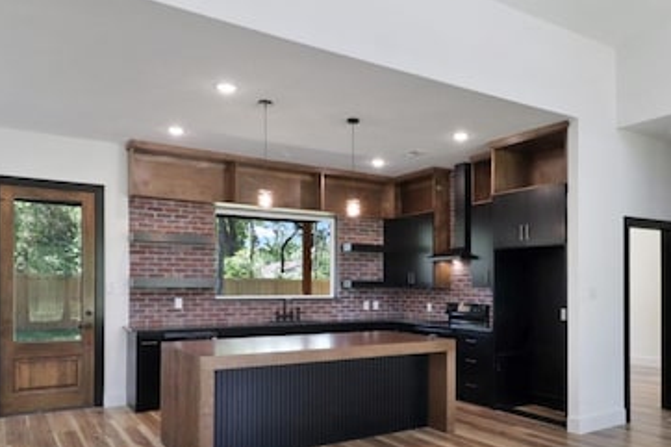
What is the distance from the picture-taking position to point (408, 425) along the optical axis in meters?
4.86

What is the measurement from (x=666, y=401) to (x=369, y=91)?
181 inches

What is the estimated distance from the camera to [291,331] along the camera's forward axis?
21.7ft

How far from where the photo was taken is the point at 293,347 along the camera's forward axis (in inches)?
164

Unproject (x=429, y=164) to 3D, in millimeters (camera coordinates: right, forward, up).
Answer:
(1190, 6976, 716)

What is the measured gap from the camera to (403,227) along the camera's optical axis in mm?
7558

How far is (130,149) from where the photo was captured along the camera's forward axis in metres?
6.26

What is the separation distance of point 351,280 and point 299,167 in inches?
64.6

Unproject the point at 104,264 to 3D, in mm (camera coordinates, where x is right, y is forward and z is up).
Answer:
(-2397, 6147, -459)

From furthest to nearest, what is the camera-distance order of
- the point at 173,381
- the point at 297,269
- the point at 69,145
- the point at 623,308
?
1. the point at 297,269
2. the point at 69,145
3. the point at 623,308
4. the point at 173,381

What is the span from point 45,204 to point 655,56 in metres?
6.07

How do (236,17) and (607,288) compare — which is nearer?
(236,17)

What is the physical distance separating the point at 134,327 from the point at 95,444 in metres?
1.66

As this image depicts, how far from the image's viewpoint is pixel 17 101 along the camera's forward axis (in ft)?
16.3

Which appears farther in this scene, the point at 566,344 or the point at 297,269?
the point at 297,269

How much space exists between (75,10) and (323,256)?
4.72 meters

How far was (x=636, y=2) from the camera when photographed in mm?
4674

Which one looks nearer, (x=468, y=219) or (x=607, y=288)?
(x=607, y=288)

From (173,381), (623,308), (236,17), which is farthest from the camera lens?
(623,308)

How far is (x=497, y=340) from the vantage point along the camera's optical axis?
5.77m

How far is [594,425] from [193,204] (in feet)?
15.9

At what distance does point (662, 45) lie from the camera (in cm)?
493

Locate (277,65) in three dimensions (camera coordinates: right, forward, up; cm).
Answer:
(-37, 394, 104)
